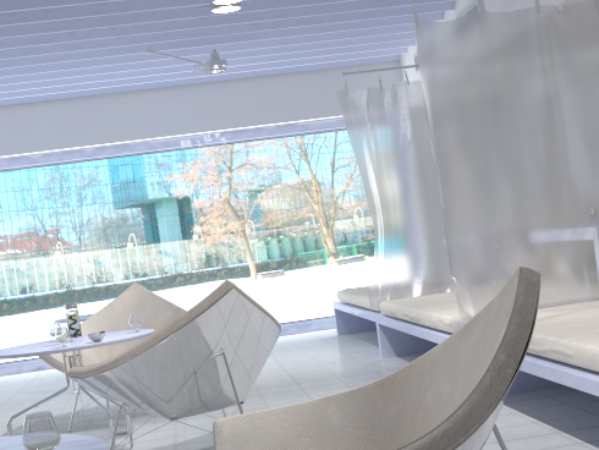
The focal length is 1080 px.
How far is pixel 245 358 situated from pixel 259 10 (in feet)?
11.6

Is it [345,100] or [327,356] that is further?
[327,356]

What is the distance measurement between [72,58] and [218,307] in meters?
4.53

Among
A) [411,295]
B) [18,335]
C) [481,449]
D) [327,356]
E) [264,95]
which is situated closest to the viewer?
[481,449]

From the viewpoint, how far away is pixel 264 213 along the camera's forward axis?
12009mm

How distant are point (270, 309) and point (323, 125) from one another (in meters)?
2.49

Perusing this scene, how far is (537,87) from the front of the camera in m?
5.36

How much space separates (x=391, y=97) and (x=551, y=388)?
2.89 m

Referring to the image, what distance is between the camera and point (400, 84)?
7.52m

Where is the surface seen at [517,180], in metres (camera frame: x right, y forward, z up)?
(1.07, 5.33, 0.22)

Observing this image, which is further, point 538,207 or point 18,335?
point 18,335

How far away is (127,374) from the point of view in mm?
4335

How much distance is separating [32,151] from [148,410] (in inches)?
236

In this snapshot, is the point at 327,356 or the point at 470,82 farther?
the point at 327,356

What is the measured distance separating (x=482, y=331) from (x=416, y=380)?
26cm

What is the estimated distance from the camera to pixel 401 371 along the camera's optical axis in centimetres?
258

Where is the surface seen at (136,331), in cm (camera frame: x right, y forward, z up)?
(-81, 536, -53)

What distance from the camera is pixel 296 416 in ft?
8.58

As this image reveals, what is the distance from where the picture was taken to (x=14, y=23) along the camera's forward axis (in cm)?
691

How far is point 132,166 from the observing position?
11870 mm

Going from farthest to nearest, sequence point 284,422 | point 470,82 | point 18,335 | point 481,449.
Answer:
1. point 18,335
2. point 470,82
3. point 284,422
4. point 481,449

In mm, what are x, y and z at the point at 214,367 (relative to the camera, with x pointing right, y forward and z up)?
(-349, 4436, -586)

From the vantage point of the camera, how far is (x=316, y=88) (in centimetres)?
1032
